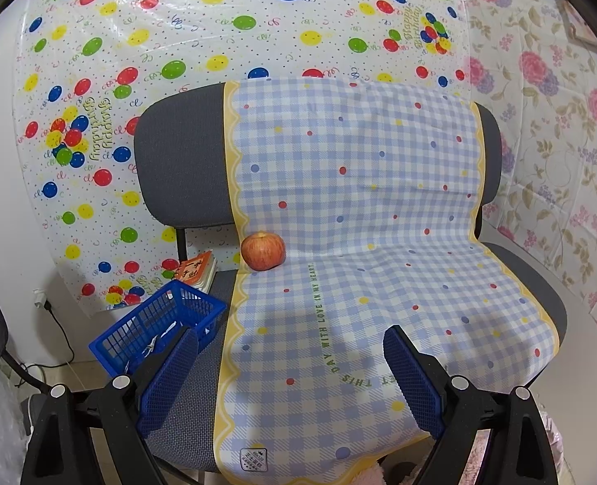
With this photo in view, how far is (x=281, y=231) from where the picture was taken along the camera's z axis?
49.5cm

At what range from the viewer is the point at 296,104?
1.337ft

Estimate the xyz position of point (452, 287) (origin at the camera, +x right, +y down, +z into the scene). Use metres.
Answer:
(0.276, 0.076, 0.389)

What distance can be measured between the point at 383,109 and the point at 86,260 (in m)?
0.81

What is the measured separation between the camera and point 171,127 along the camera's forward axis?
394mm

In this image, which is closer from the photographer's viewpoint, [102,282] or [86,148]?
[86,148]

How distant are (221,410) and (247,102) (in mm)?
476

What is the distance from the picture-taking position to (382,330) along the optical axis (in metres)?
0.30

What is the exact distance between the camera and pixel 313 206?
46.9 cm

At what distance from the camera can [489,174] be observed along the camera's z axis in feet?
1.57

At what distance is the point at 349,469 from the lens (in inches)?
7.17

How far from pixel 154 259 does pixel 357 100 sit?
0.61 meters

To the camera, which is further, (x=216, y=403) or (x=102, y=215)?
(x=102, y=215)

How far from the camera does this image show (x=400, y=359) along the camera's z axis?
9.0 centimetres

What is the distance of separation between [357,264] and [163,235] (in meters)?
0.46

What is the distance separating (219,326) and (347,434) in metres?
0.23

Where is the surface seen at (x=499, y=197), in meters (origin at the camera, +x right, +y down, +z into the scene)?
(0.668, -0.163, 0.640)

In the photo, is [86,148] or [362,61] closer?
[86,148]

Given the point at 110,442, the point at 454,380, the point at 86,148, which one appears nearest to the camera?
the point at 110,442

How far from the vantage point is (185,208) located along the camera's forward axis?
1.447ft

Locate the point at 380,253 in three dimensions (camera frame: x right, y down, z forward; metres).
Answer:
(0.167, 0.020, 0.497)

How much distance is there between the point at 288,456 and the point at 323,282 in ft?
0.91

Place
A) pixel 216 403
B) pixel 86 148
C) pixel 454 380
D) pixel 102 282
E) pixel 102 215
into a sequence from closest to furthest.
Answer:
pixel 454 380 → pixel 216 403 → pixel 86 148 → pixel 102 215 → pixel 102 282
